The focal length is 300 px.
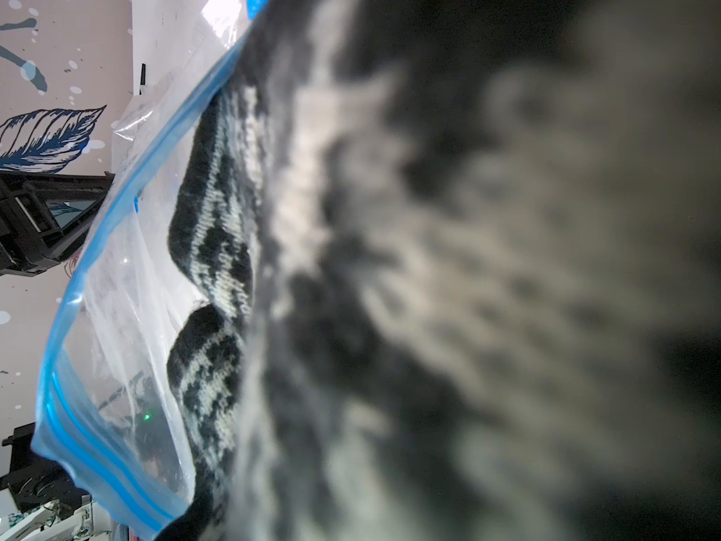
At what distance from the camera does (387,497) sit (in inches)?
1.98

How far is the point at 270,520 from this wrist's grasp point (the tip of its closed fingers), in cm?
3.5

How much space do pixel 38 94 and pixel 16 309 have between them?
36.2 centimetres

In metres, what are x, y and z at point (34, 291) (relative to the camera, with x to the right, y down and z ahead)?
(-0.620, 0.038, 0.526)

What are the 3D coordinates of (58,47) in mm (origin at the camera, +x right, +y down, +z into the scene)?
(-527, -362, 483)

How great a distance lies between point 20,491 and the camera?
29.7 centimetres

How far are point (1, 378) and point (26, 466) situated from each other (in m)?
0.370

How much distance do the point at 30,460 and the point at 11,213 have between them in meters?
0.288

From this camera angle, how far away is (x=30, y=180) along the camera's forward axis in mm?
211

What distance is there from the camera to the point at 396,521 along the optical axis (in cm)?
4.9

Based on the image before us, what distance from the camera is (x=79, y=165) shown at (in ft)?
1.751

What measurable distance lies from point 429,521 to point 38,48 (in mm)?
796

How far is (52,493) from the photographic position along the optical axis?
12.27 inches

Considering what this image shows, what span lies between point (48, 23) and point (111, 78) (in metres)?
0.101

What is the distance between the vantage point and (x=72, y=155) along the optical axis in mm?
523

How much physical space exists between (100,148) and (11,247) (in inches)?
18.60

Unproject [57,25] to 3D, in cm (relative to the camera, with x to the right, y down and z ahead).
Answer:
(-52.4, -39.3, 47.6)

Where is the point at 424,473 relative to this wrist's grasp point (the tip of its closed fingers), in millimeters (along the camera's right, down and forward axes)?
(17, -21, -47)

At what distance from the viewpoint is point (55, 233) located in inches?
8.60

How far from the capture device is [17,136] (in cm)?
47.0
